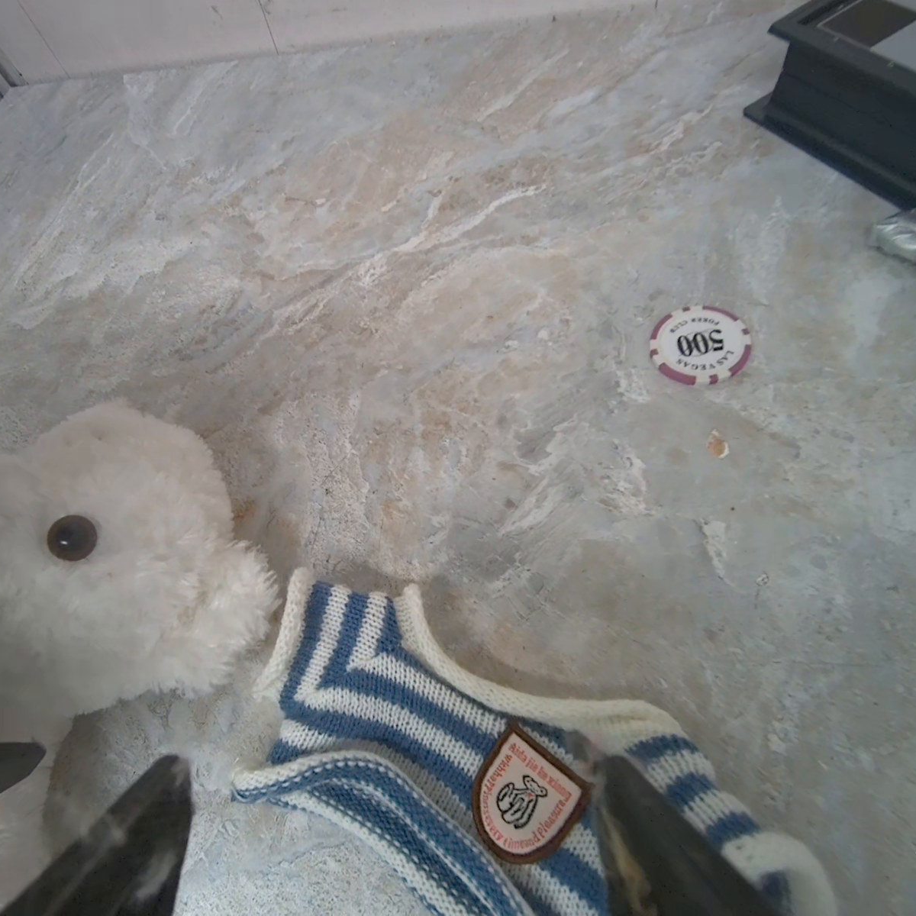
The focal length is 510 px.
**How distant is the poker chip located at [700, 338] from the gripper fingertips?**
approx 23.2 centimetres

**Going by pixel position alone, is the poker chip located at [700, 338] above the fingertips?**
yes

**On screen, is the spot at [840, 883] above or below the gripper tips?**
below

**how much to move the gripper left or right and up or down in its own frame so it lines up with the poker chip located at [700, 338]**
14.8 centimetres right, then 4.1 centimetres up

